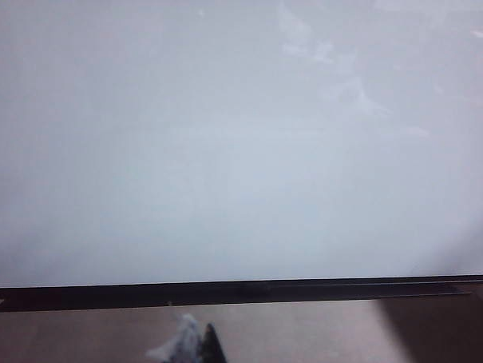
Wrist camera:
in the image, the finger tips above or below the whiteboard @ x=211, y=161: below
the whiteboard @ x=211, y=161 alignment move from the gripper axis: left by 0.020 m, then down by 0.089 m
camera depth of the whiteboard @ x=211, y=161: 0.412 m
